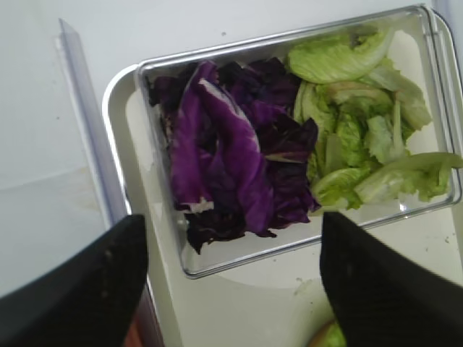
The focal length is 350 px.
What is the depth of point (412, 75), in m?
0.278
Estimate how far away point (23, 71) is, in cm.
24.2
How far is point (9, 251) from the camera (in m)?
0.246
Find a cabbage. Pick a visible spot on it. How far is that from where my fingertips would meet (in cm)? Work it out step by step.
Where the fingertips would meet: at (235, 238), depth ≈ 12.1 cm
Cabbage: at (344, 56), depth ≈ 24.8 cm
Ahead = object depth - fingertip depth = 24.8 - 12.1 = 12.7 cm
Right of the fingertips ≈ 7.7 cm
Down from the fingertips ≈ -9.8 cm
Straight-line distance = sqrt(ahead^2 + right^2 + down^2) = sqrt(12.7^2 + 7.7^2 + (-9.8)^2) = 17.8 cm
